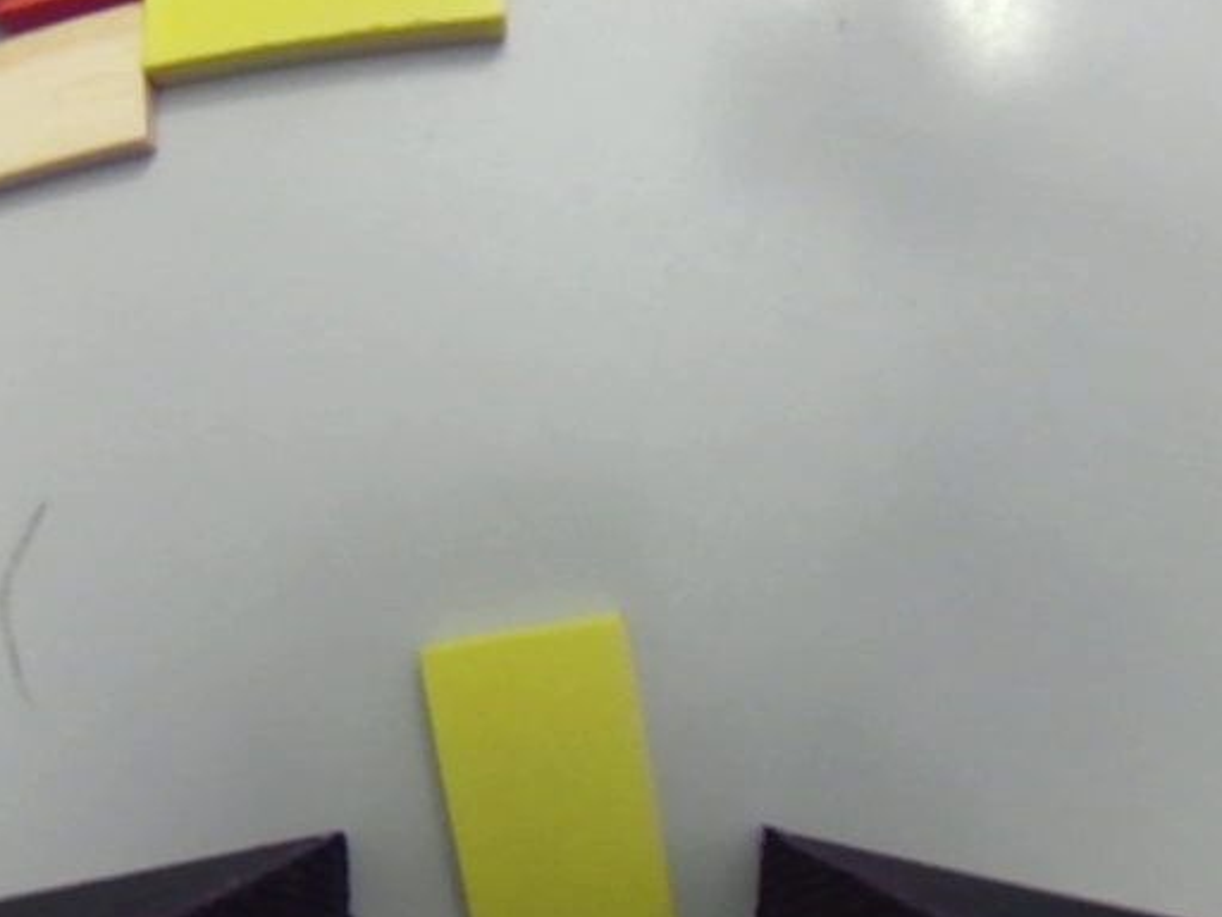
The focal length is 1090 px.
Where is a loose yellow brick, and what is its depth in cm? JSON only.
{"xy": [547, 815], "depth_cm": 11.1}
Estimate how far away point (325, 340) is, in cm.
11.4
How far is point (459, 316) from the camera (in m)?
0.114
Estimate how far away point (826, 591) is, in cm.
11.4
